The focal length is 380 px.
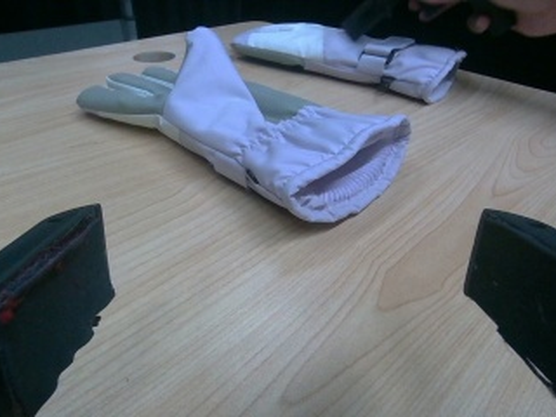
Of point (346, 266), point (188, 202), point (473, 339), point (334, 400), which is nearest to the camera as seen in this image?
point (334, 400)

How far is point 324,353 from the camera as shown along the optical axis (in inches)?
5.66

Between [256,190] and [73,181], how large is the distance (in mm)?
115

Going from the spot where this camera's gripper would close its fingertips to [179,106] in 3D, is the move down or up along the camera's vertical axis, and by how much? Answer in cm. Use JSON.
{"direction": "up", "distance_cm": 7.4}

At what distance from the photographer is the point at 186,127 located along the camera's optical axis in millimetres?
236

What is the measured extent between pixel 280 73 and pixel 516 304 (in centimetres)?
37.2

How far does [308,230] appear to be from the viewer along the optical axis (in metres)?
0.203

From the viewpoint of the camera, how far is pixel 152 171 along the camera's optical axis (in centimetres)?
23.9

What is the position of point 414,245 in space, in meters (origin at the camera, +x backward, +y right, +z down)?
(-0.199, 0.070, 0.019)

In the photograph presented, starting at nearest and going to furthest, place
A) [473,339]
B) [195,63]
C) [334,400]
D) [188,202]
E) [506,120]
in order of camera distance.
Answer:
[334,400], [473,339], [188,202], [195,63], [506,120]

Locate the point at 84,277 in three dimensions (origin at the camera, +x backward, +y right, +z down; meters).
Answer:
(-0.074, -0.040, 0.014)

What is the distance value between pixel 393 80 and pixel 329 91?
0.196ft

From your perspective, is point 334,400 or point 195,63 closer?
point 334,400

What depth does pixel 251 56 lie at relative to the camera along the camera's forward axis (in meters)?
0.432

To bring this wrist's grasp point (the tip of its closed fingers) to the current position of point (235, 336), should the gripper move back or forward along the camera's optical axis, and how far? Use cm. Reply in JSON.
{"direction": "forward", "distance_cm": 3.4}

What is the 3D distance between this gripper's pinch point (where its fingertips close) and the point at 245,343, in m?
0.057

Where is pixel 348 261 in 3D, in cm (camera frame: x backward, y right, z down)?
(-18.6, 3.4, 2.6)

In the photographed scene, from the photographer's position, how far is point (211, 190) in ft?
0.743

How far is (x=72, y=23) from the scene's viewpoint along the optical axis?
135.6 centimetres

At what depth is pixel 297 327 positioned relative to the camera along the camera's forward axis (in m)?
0.152

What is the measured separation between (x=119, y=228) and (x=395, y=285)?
0.140 metres

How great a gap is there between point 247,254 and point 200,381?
0.067m

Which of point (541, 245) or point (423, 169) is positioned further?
point (423, 169)

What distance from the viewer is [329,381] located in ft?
0.443

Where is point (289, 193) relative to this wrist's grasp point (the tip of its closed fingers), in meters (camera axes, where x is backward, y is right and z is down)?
(-0.071, 0.003, -0.014)

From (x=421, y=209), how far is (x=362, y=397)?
126 mm

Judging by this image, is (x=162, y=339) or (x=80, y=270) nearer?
(x=80, y=270)
